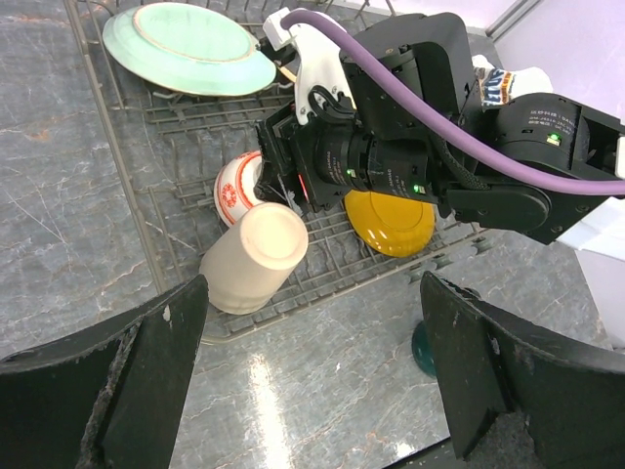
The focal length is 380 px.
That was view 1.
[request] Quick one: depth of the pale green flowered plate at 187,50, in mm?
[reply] 422 mm
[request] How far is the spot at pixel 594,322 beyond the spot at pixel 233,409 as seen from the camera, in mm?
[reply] 293 mm
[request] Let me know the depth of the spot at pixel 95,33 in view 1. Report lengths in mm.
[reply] 464 mm
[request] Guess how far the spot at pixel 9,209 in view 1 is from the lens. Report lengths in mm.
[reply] 373 mm
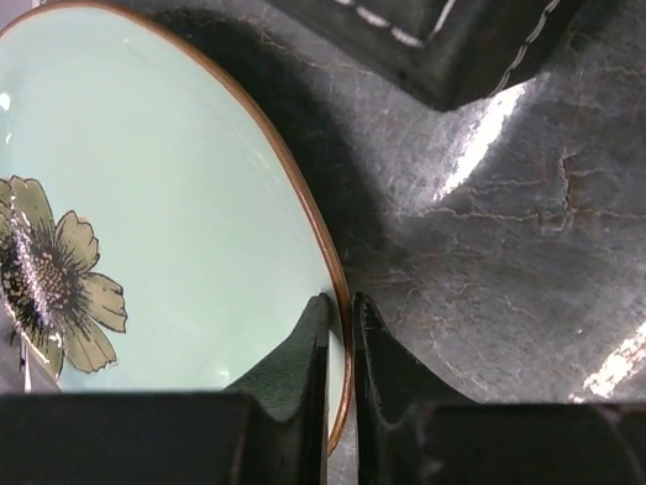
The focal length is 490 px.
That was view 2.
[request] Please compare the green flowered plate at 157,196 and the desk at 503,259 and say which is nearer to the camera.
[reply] The desk
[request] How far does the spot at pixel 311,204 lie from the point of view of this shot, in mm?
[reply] 141 mm
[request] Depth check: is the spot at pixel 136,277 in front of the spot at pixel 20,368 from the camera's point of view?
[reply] Yes
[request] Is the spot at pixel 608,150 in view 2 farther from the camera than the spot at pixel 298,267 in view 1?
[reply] No
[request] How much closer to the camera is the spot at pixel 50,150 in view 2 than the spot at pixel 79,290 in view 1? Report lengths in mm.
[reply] 172 mm
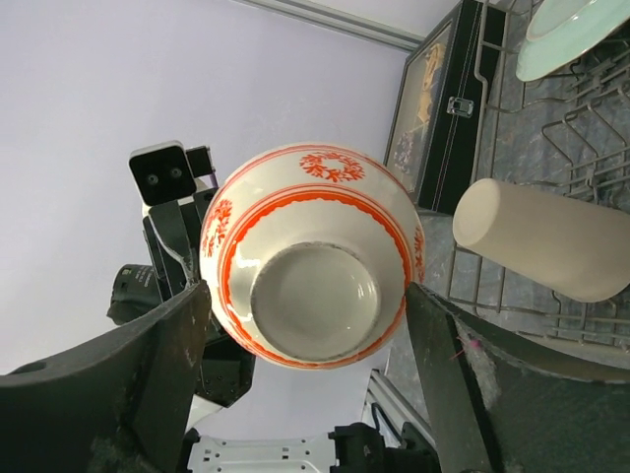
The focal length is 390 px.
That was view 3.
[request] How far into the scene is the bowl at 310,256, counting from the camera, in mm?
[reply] 140 mm
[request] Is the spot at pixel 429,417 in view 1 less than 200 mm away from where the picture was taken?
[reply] No
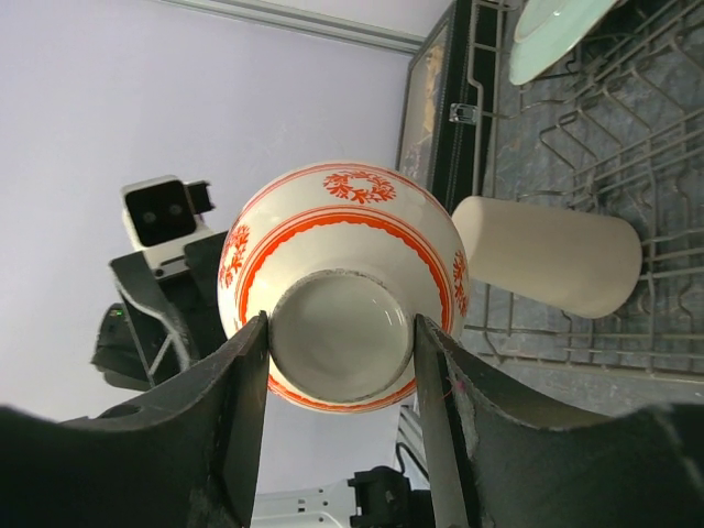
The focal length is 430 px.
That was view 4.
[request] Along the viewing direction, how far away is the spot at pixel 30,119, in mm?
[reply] 761 mm
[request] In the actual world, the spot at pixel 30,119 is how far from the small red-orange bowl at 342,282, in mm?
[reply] 889 mm
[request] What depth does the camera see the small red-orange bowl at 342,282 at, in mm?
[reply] 133 mm
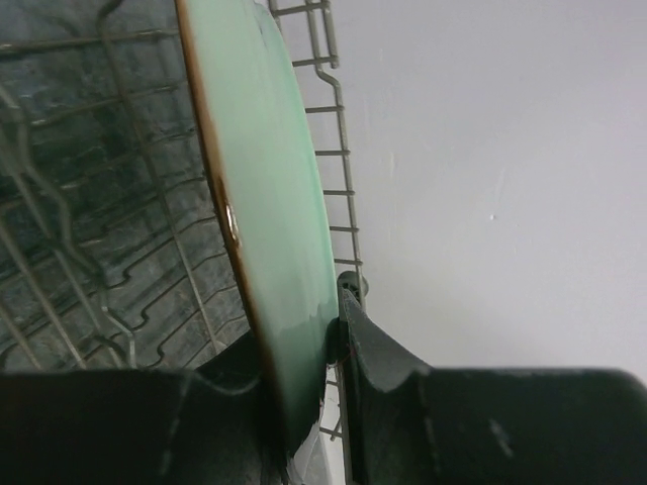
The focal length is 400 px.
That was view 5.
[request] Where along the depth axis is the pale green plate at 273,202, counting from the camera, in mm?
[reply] 75 mm
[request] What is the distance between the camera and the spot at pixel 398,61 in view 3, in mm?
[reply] 860 mm
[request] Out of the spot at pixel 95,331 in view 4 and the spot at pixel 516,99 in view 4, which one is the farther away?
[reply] The spot at pixel 95,331 in view 4
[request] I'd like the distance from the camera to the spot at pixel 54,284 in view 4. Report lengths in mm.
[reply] 769 mm
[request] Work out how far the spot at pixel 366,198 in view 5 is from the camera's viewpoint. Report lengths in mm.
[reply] 376 mm
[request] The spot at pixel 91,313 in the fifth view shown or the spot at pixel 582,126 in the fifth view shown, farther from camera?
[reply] The spot at pixel 582,126 in the fifth view shown
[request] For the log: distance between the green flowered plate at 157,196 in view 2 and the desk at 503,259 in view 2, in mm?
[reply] 127 mm
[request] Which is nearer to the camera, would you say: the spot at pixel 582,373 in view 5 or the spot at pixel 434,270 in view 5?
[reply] The spot at pixel 582,373 in view 5
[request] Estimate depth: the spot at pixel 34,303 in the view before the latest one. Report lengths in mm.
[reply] 763 mm
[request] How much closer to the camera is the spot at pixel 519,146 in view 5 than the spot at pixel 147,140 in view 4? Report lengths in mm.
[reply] 488 mm
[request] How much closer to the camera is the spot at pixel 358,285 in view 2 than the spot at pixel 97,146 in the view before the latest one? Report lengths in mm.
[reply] 616 mm
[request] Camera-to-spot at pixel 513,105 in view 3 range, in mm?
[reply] 545 mm
